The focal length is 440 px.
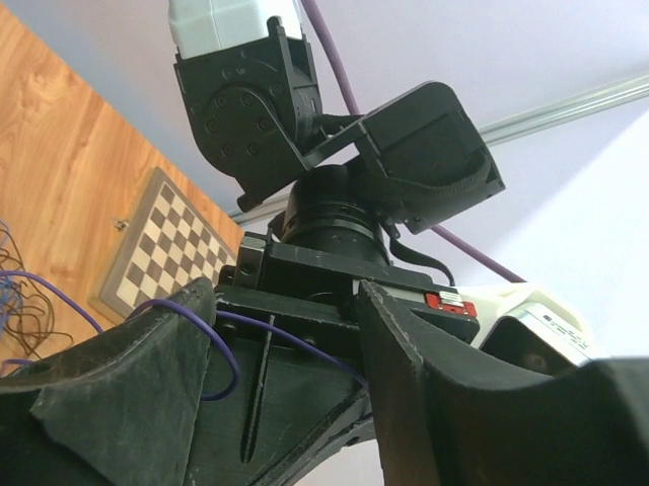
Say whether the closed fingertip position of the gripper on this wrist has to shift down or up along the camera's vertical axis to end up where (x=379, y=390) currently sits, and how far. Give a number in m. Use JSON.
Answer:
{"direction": "down", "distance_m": 0.021}

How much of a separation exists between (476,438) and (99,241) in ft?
2.165

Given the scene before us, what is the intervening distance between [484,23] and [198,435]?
754 millimetres

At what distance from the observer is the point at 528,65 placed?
0.764 meters

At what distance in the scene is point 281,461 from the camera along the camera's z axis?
132mm

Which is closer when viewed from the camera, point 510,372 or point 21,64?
point 510,372

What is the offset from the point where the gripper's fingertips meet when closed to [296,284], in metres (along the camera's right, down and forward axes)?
(0.002, -0.001, 0.019)

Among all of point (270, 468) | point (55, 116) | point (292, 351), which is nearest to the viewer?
point (270, 468)

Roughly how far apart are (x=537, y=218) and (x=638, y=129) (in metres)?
0.239

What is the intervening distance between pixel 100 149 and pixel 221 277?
0.608 metres

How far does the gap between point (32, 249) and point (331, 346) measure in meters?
0.502

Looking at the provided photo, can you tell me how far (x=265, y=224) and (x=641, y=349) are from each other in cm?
73.8

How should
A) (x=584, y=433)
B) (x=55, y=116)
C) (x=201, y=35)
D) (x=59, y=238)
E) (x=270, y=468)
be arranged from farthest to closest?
1. (x=55, y=116)
2. (x=59, y=238)
3. (x=201, y=35)
4. (x=270, y=468)
5. (x=584, y=433)

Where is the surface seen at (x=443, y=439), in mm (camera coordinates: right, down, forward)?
(17, 28, 62)

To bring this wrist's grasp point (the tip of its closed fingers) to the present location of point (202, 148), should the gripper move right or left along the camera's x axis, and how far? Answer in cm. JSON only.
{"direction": "left", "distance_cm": 4.9}

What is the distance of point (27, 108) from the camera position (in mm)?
556

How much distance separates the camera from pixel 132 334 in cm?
9.3

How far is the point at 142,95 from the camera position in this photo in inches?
29.06

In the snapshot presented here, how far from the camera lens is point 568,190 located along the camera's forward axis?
2.575 ft

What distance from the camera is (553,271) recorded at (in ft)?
2.390

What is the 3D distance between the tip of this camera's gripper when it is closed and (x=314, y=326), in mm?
18

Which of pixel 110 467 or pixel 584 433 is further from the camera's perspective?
pixel 110 467

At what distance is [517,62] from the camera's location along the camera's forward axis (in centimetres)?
75.7

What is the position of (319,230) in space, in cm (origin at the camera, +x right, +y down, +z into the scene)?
(-0.2, -0.6, 20.5)

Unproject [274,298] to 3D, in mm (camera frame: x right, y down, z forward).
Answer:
(-19, 20, 161)

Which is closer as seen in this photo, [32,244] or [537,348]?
[537,348]

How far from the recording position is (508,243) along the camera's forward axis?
781 mm
